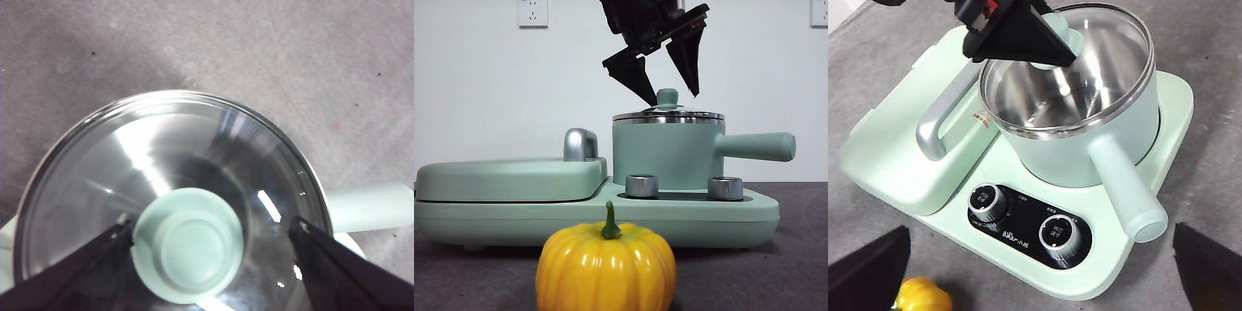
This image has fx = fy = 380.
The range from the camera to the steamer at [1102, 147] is 297 mm.
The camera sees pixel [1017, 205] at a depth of 371 mm.
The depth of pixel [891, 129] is 449 mm.
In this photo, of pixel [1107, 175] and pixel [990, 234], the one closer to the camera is pixel [1107, 175].
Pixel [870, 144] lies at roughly 446 mm from the camera.
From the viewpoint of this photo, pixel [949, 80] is 461 mm away.
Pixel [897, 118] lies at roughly 456 mm from the camera.
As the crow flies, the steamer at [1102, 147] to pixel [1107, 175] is 25 mm.
